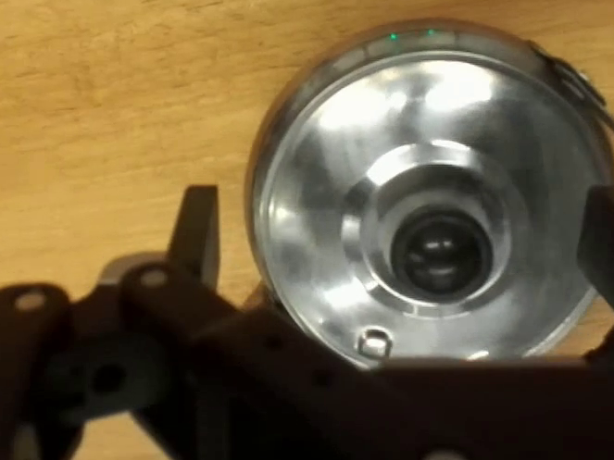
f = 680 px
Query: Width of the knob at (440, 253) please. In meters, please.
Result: 0.024m
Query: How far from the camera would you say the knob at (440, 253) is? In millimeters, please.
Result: 168mm
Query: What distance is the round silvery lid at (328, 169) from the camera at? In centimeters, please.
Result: 17.9cm
